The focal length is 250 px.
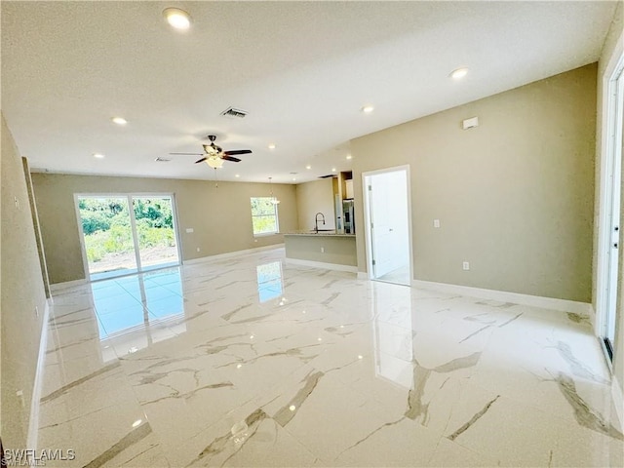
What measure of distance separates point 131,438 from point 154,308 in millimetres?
2881

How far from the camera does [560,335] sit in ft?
8.13

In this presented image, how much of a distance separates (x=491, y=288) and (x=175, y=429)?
152 inches

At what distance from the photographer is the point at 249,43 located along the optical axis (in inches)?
77.0

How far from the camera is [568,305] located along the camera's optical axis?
2965 millimetres

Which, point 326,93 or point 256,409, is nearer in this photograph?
point 256,409

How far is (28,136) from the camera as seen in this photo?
3.53m

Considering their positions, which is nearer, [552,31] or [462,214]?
[552,31]

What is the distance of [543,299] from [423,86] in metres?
2.94

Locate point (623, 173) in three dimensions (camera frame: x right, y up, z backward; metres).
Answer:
(2.19, 0.43, -1.79)

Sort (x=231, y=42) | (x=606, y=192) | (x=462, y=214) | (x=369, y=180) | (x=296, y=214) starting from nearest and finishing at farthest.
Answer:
(x=231, y=42) → (x=606, y=192) → (x=462, y=214) → (x=369, y=180) → (x=296, y=214)

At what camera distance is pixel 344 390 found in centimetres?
192

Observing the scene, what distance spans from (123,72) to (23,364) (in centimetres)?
248

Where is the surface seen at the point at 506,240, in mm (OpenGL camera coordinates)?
(2534, -83, -3318)

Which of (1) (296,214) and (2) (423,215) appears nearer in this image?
(2) (423,215)

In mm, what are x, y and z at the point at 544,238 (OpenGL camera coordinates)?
(2784, -53, -3049)

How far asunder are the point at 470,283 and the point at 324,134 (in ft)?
10.6

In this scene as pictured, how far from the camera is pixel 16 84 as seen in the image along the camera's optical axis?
2.27 meters

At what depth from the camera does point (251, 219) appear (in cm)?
967

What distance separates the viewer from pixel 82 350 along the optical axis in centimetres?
286

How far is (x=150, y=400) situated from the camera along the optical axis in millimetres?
1958

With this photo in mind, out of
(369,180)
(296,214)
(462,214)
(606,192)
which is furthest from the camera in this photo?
(296,214)

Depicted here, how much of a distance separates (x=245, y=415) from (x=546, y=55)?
13.1 ft
